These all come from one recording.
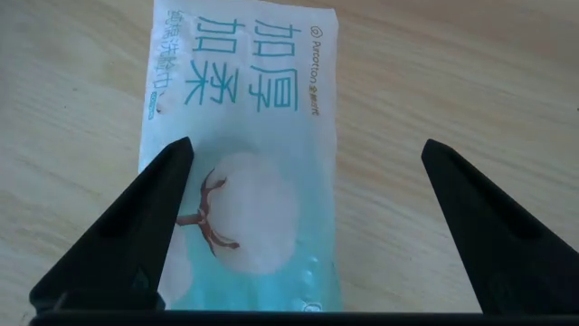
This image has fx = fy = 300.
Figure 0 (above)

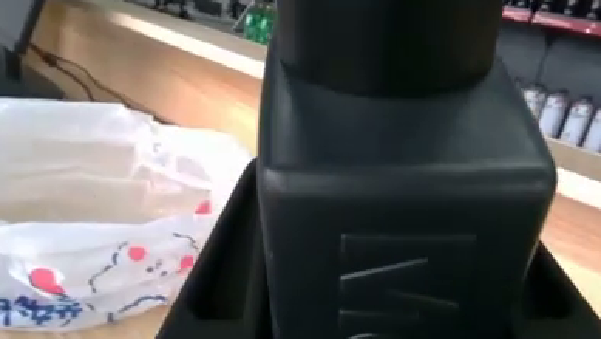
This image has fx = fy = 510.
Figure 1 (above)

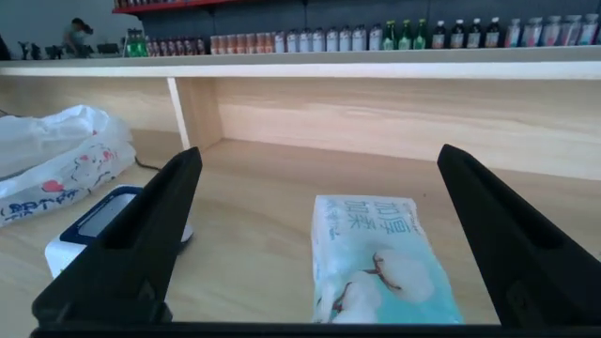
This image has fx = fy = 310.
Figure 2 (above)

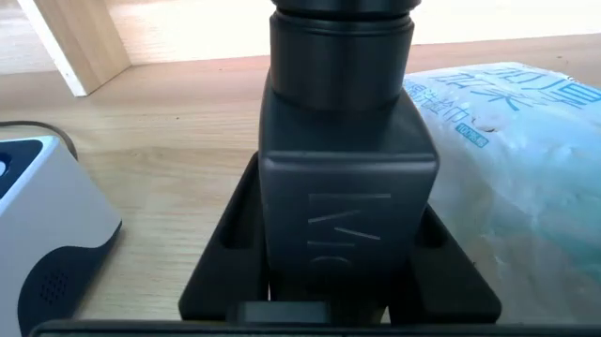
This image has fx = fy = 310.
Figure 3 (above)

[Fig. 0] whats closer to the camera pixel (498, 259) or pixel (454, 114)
Pixel (498, 259)
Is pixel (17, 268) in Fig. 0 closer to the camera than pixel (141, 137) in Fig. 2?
Yes
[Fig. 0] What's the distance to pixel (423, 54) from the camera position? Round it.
Roughly 22 centimetres
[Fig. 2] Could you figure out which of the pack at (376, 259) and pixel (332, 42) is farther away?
Pixel (332, 42)
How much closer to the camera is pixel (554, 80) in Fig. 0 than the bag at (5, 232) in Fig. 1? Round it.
9 centimetres
